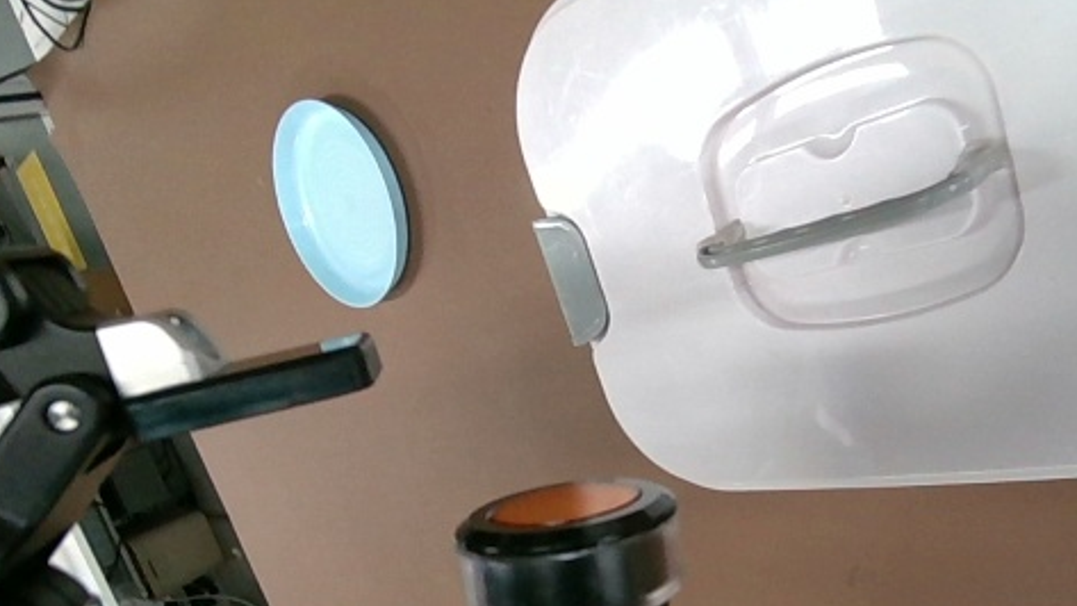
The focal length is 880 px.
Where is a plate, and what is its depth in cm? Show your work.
Pixel: (338, 194)
Endpoints: (307, 101), (374, 304)
Apparent size = √((374 - 307)² + (304 - 101)²) = 214 px
Real size ≈ 18.6 cm
Distance = focal length · real size / apparent size = 880 · 18.6 / 214 = 76.5 cm
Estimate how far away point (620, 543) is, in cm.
12.7
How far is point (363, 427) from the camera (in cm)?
95.1
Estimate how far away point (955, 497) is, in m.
0.528
